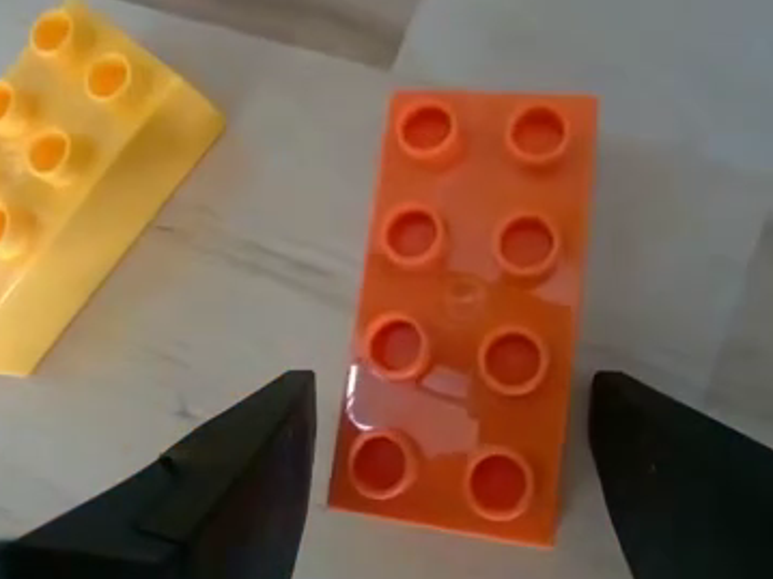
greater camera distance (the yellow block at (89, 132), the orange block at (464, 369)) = The yellow block.
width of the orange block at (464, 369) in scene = 0.030 meters.
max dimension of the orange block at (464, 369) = 0.060 meters.
